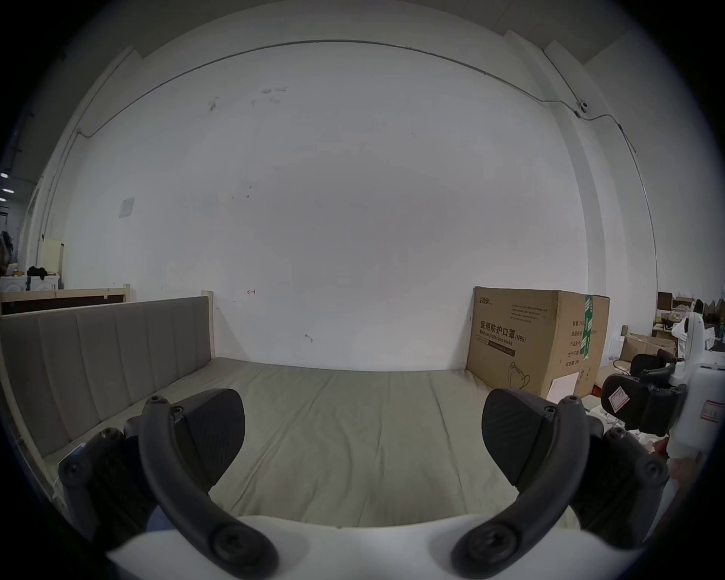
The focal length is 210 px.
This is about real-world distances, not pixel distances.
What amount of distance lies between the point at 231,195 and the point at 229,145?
0.41 m

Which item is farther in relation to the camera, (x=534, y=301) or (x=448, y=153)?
(x=448, y=153)

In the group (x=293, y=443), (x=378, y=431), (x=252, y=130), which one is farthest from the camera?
(x=252, y=130)

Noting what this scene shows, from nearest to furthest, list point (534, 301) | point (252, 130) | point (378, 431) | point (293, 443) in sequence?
point (293, 443) → point (378, 431) → point (534, 301) → point (252, 130)

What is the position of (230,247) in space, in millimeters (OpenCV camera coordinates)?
(-746, -245, 1050)

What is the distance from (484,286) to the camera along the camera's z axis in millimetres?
1164

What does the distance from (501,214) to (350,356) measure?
50.91 inches

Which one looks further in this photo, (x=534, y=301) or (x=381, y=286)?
(x=381, y=286)

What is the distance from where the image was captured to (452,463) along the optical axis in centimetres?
41.6

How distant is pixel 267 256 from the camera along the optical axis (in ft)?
3.51

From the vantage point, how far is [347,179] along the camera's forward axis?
1089 millimetres

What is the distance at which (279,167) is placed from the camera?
1.05 meters

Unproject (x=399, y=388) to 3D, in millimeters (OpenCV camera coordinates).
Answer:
(168, 446, 906)

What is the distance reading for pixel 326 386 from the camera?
881mm

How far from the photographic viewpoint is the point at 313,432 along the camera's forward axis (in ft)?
1.81

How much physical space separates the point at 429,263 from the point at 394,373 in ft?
2.06

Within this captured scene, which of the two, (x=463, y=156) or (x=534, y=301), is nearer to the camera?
(x=534, y=301)

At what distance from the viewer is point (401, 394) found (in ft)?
2.79

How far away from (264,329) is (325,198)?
0.78 meters

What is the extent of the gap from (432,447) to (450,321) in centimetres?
78.1

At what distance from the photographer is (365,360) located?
3.690 feet

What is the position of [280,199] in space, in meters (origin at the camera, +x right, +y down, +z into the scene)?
(-0.453, -0.503, 1.064)

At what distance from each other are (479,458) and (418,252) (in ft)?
3.22
